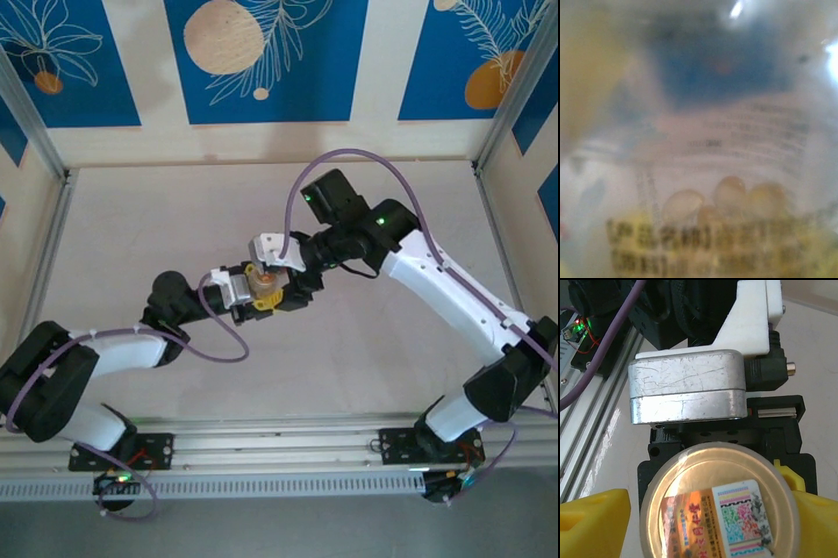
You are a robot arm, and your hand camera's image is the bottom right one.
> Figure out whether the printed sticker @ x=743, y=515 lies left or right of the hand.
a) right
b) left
a)
